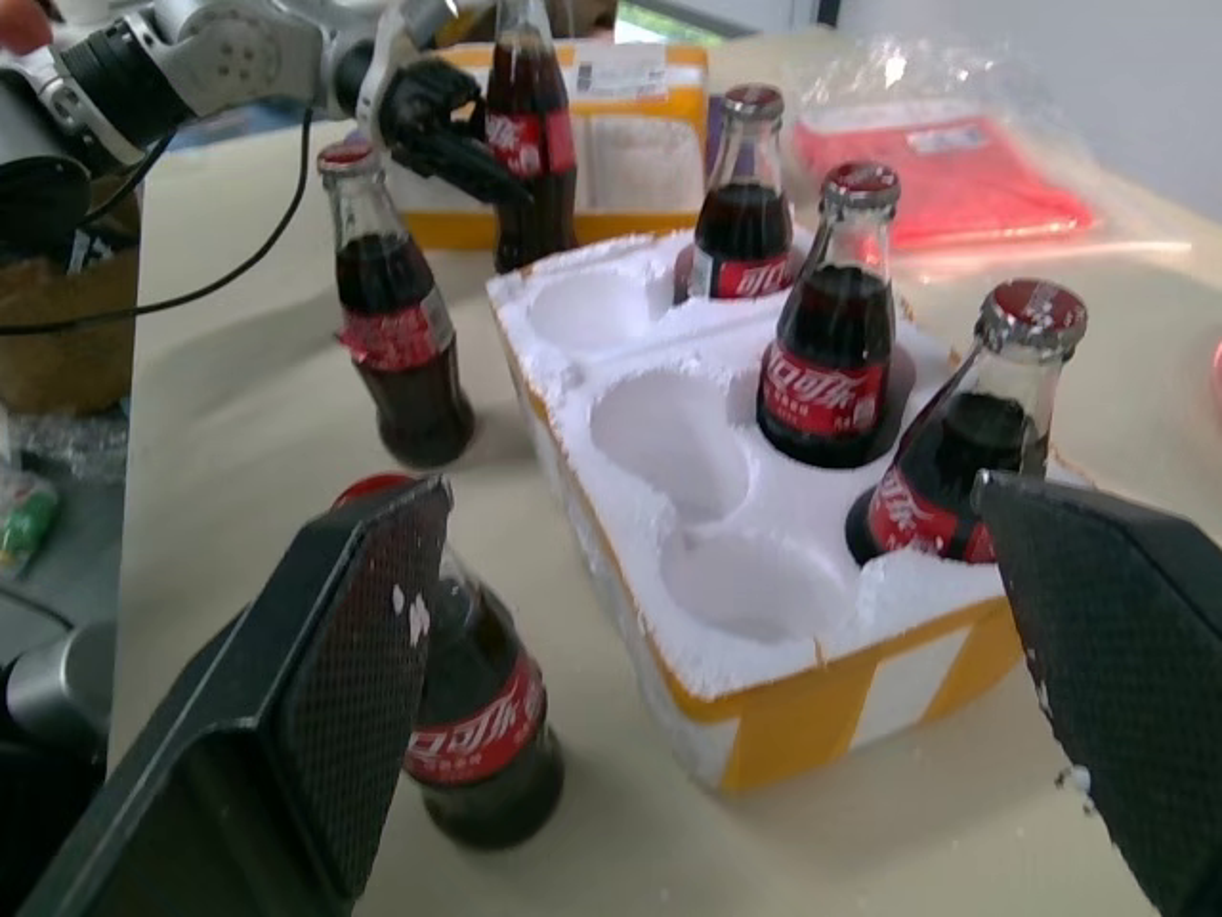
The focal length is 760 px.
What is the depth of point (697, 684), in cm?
23.0
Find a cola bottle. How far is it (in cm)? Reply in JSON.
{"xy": [990, 415], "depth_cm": 23.5}
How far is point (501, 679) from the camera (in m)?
0.224
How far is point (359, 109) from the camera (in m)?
0.425
